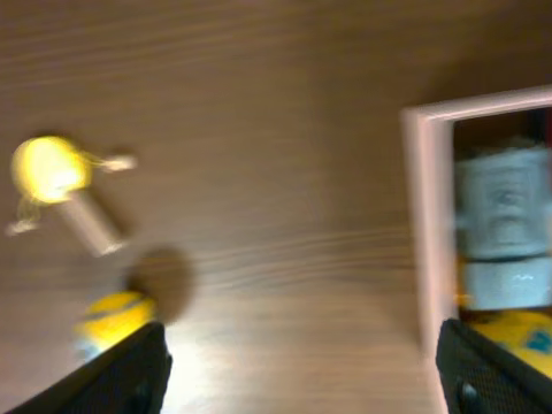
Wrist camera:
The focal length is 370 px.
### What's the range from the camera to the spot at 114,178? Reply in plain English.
Approximately 298 millimeters.

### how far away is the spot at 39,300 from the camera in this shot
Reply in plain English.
It's roughly 357 millimeters from the lens.

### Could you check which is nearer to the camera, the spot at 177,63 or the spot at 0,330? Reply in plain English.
That would be the spot at 177,63.

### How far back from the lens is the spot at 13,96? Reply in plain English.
303 millimeters or so.

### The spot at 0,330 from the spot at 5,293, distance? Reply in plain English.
approx 45 millimeters

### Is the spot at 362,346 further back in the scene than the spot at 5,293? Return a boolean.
False

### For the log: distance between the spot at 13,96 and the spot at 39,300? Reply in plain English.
The distance is about 180 millimeters.

